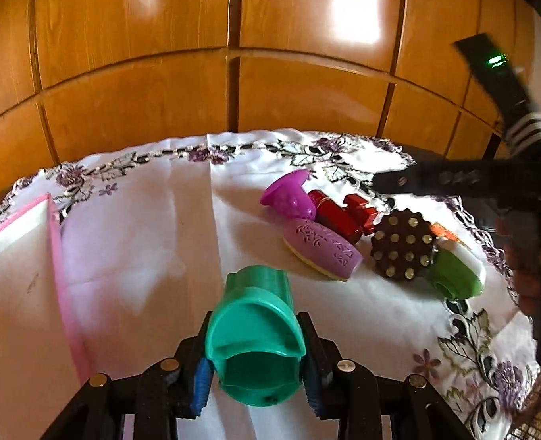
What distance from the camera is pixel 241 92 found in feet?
1.422

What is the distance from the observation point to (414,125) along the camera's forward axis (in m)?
0.602

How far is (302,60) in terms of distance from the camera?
0.422 m

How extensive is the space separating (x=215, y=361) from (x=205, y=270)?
11.0 cm

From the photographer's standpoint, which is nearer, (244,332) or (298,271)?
(244,332)

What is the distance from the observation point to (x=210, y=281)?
0.579ft

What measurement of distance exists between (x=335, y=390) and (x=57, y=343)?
18.4cm

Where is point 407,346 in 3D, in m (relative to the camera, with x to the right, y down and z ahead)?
(0.108, 0.092, 0.148)

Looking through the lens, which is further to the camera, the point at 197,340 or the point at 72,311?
the point at 72,311

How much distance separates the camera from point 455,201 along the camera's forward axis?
34.7cm

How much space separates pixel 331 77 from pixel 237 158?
1.032ft

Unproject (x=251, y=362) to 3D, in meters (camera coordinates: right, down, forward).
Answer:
(-0.007, 0.059, 0.089)

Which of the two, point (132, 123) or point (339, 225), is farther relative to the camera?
point (132, 123)

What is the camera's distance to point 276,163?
0.342 m

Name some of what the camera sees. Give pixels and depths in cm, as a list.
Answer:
- purple oval box (322, 249): 19.0 cm
- red clip (362, 211): 23.4 cm
- pink-rimmed white tray (56, 255): 14.6 cm
- red cylinder (334, 215): 23.4 cm
- brown pin brush (403, 247): 18.2 cm
- magenta cup (290, 199): 23.0 cm

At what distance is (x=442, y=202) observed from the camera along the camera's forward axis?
33.8 cm

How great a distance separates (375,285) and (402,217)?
6.3 cm

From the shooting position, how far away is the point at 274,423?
101mm
